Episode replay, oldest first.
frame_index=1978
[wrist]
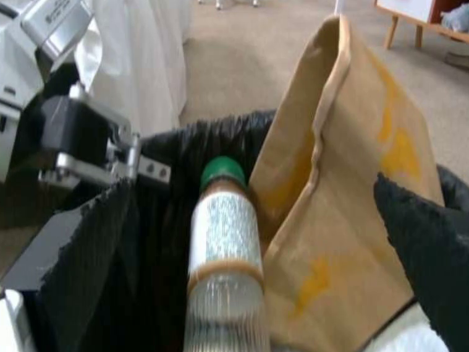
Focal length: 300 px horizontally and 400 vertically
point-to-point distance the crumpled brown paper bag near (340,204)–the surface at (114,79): 0.396 m
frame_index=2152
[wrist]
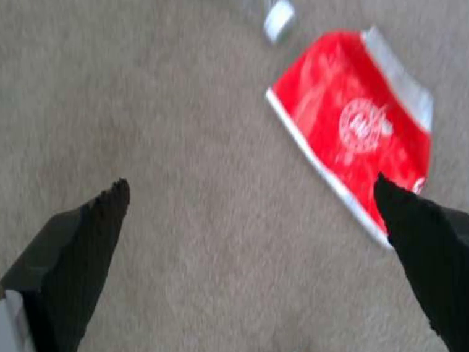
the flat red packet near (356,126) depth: 0.292 m
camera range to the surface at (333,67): 0.297 m
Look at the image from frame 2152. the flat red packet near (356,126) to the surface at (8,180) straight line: 0.349 m
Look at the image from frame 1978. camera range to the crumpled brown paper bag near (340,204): 0.177 m
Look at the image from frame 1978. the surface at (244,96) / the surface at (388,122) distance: 1.203 m
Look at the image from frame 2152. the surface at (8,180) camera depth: 0.302 m
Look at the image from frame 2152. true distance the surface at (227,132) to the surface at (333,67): 0.115 m
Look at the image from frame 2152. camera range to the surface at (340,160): 0.295 m
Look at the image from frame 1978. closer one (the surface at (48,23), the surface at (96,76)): The surface at (48,23)
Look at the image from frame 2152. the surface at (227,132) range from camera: 0.321 m
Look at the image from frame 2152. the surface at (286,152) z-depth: 0.318 m
